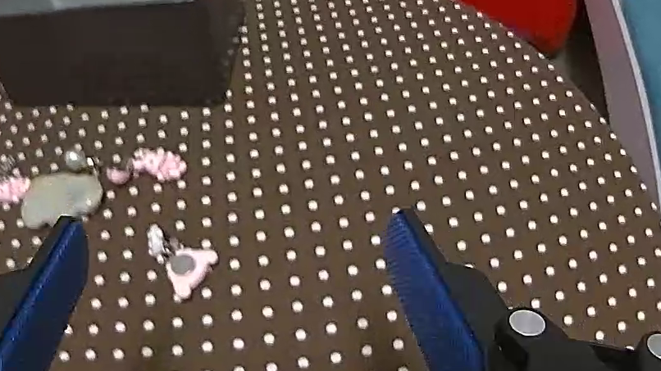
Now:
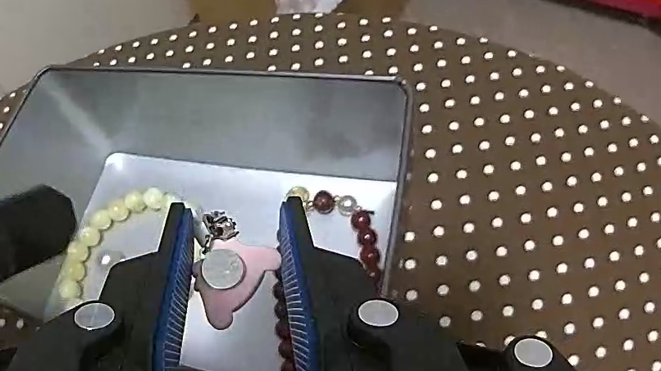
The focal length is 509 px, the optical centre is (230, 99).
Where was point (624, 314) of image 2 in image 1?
[387, 56]
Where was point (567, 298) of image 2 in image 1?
[344, 50]
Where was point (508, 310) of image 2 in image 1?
[305, 56]
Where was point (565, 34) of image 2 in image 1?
hidden
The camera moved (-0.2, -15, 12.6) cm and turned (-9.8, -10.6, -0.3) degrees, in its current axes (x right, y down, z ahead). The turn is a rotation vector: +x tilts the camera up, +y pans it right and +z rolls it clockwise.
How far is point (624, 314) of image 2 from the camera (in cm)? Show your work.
Same point in image 1: (387, 56)
Lens distortion: too large to triangulate
Estimated depth ≈ 13.1 cm
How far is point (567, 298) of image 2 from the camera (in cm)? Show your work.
Same point in image 1: (344, 50)
Lens distortion: too large to triangulate
Estimated depth ≈ 14.5 cm
